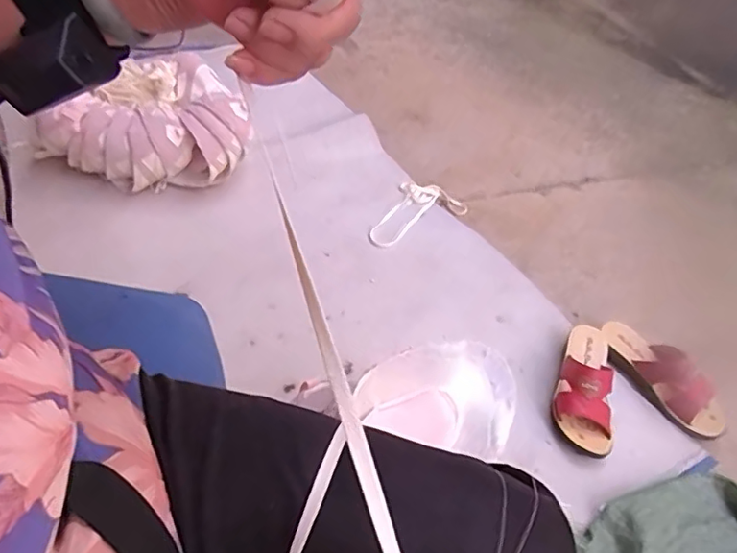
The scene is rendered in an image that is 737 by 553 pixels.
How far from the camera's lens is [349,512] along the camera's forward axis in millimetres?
322

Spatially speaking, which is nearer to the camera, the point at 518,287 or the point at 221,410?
the point at 221,410

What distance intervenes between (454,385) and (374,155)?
0.843m

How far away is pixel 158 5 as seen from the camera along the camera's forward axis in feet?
0.942

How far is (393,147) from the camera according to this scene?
138.9cm

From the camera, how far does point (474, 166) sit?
54.31 inches

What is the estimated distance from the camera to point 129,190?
113.7 centimetres

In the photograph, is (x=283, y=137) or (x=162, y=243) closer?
(x=162, y=243)

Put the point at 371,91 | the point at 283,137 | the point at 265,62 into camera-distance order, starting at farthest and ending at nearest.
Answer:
the point at 371,91, the point at 283,137, the point at 265,62

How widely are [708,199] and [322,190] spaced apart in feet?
3.052

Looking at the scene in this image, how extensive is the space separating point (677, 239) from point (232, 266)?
0.955 metres

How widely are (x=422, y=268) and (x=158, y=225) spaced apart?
53.2cm

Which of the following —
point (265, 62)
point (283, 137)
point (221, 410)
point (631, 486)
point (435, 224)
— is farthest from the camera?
point (283, 137)

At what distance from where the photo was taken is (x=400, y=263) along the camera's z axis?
110.0cm

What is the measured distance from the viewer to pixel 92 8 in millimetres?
281

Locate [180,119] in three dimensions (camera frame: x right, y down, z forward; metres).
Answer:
(-0.363, -0.304, 1.083)

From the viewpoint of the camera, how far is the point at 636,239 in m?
1.197

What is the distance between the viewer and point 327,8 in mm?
235

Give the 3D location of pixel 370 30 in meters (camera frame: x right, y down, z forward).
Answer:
(0.008, -0.794, 1.806)

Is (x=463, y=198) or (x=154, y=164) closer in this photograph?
(x=154, y=164)

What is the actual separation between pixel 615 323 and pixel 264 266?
63.3 cm

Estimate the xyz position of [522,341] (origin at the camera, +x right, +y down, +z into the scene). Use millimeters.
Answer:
(266, 112, 967)

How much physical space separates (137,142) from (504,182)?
808 millimetres
